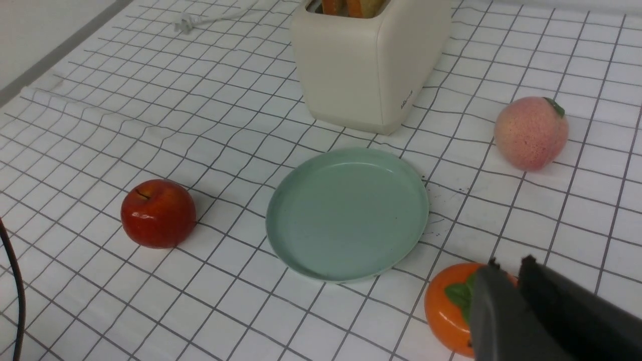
Suppose the image is cut down the middle and the two halves trade places. Would the peach then sit in the right-hand half?
[A] no [B] yes
A
Would the plate at 346,218 fit inside a box that only just holds the peach?
[A] no [B] yes
A
Along a one-metre shelf, which could you line up more of, end to end: the plate at 346,218 or the peach?
[A] the peach [B] the plate
A
